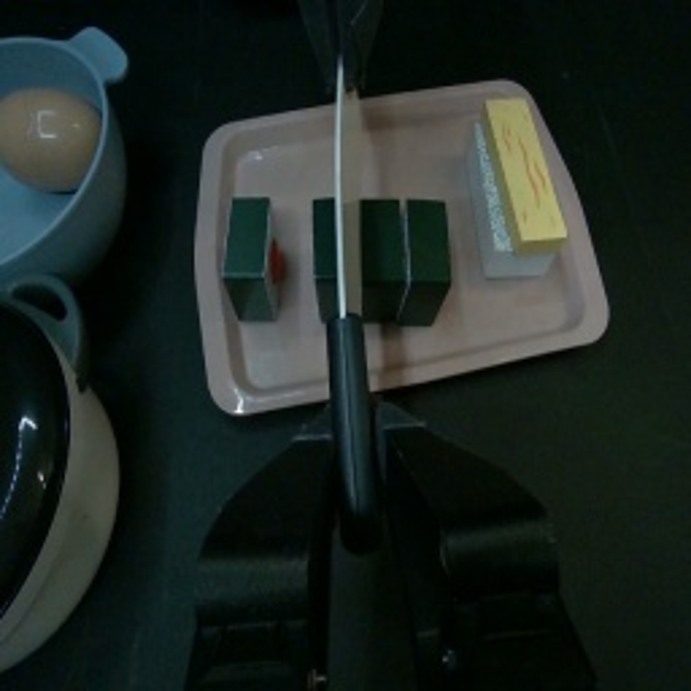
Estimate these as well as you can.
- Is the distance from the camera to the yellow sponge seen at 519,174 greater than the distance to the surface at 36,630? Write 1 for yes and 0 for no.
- 1
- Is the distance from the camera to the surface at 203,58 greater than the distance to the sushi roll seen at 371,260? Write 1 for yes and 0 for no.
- 1
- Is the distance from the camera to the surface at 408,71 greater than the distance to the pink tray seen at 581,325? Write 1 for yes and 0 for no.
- 1
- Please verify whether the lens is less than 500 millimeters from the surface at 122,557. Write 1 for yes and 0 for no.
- 1
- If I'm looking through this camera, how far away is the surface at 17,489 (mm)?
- Roughly 144 millimeters from the viewpoint.
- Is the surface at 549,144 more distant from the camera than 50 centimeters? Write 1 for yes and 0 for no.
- 0
